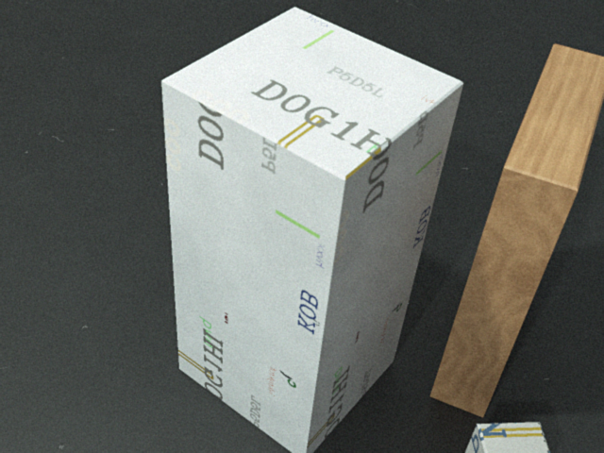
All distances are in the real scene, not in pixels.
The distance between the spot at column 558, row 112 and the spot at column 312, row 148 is 11.7 cm.
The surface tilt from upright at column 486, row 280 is 0°.
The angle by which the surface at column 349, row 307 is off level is 90°.
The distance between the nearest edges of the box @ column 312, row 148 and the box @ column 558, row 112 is 2.3 cm.
